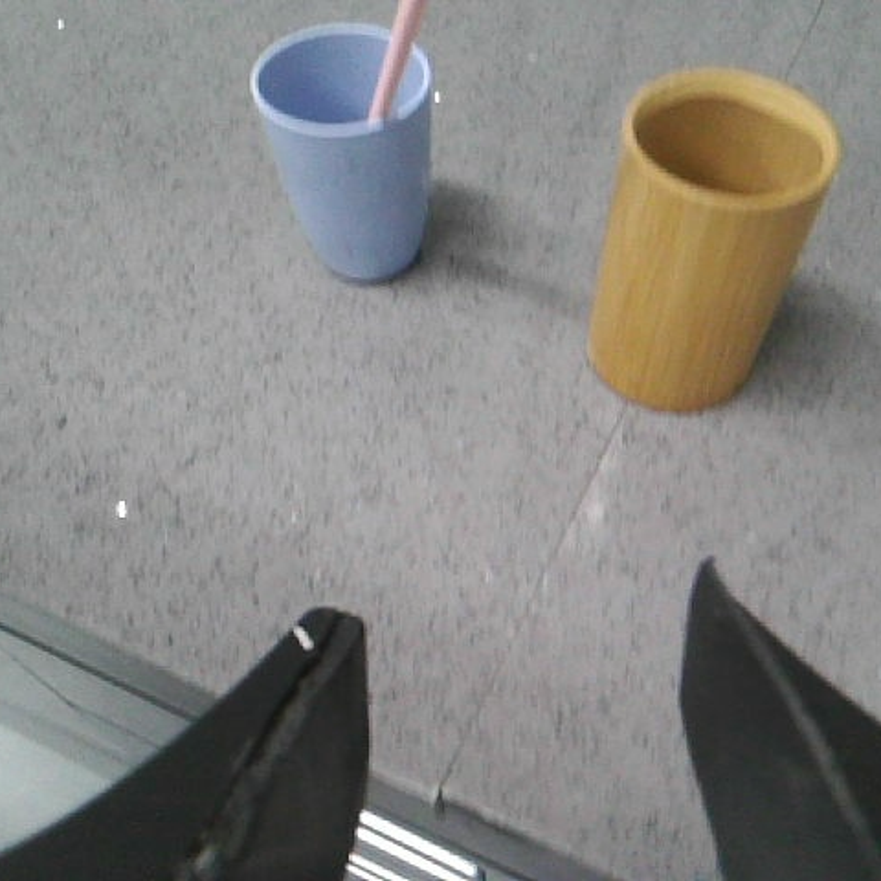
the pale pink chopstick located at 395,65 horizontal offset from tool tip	left: 47 millimeters
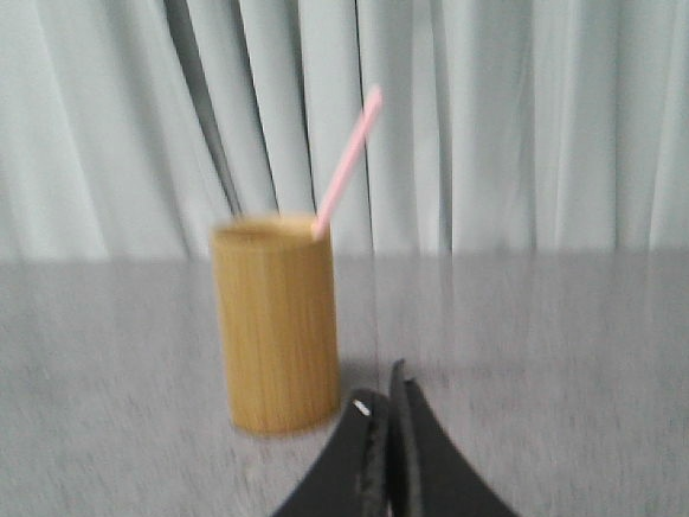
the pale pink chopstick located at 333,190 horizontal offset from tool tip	left: 32 millimeters
